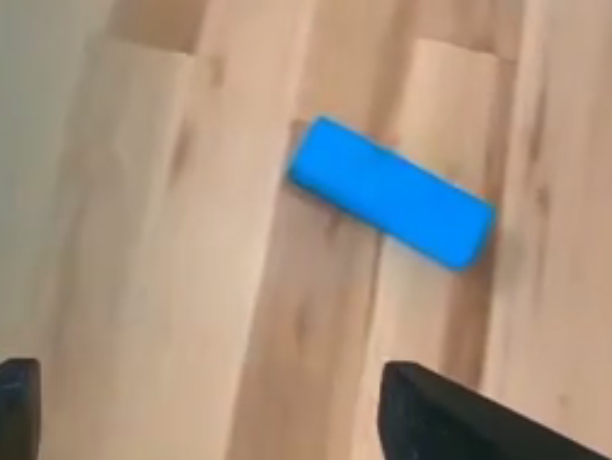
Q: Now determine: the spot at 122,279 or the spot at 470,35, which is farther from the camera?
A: The spot at 470,35.
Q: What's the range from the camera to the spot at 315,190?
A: 0.307 meters.
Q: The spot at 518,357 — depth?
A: 0.311 meters.
